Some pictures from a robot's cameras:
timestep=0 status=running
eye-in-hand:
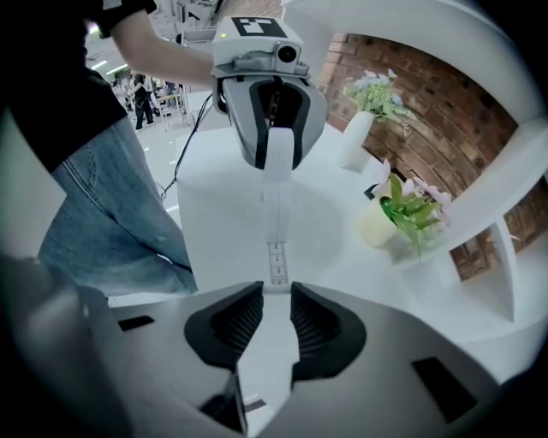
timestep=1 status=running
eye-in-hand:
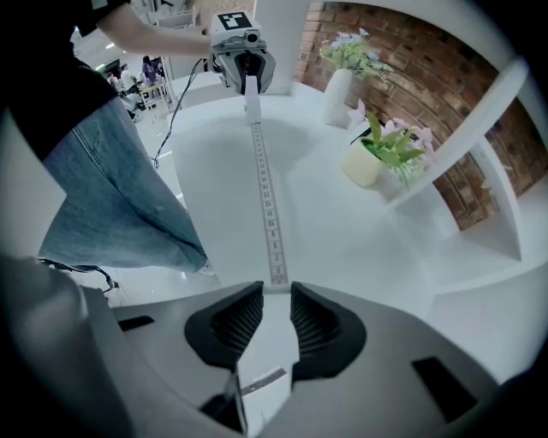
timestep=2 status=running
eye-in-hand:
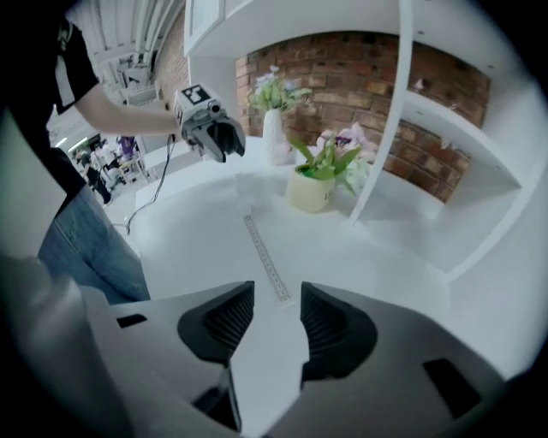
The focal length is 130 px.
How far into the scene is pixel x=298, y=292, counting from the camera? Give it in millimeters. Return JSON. {"result_mm": 172}
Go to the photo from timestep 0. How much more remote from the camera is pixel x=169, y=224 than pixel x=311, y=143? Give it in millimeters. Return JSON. {"result_mm": 326}
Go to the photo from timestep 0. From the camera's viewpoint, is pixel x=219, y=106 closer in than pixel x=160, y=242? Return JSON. {"result": true}
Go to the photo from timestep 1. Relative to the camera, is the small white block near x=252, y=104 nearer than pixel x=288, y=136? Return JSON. {"result": true}
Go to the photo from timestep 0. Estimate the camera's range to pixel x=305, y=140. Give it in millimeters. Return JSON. {"result_mm": 84}
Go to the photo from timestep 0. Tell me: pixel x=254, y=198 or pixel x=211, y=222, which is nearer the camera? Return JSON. {"result": "pixel x=211, y=222"}
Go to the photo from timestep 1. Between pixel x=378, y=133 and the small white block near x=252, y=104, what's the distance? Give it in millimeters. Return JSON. {"result_mm": 263}
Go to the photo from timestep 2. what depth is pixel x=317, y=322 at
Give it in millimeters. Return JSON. {"result_mm": 77}
